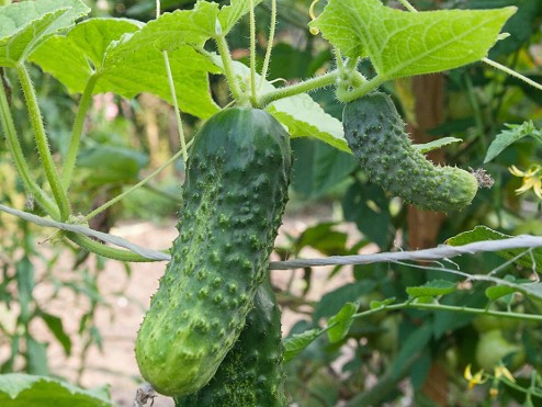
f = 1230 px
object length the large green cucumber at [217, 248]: 4.2 in
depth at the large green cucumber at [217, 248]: 16.9 in
